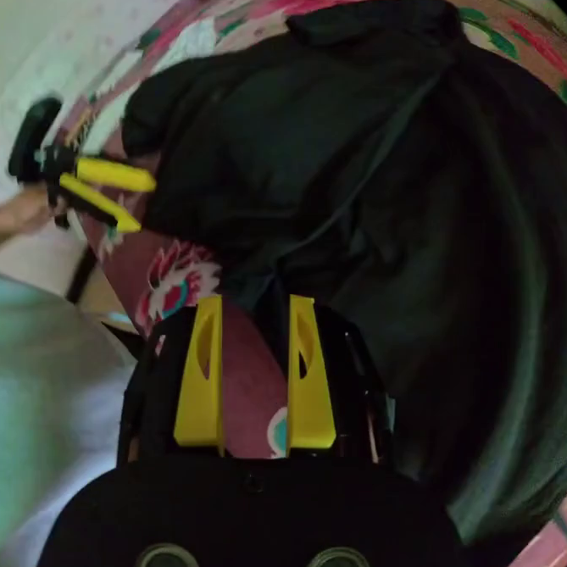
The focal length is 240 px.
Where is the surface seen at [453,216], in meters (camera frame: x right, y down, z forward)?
(0.120, -0.048, 0.142)

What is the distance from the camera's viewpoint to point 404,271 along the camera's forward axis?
14.9cm

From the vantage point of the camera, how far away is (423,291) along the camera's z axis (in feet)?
0.475

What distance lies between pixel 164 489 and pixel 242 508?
1.8 cm

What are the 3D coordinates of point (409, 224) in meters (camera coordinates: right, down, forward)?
(0.089, -0.042, 0.154)

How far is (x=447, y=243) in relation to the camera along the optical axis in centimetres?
14.2

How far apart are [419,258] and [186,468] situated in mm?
166

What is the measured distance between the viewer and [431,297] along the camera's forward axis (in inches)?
5.61

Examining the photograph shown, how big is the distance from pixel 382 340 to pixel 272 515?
0.433ft

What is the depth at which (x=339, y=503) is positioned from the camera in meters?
0.038

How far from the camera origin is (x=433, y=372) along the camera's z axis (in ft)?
0.434

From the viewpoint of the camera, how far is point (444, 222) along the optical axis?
144 mm

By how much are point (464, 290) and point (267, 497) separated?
16.1 centimetres

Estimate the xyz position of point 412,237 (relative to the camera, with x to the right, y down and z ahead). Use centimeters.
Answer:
(8.9, -3.2, 15.1)

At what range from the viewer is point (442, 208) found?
146 mm

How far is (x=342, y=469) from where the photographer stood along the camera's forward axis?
45 millimetres

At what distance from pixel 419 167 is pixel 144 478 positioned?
22.6cm
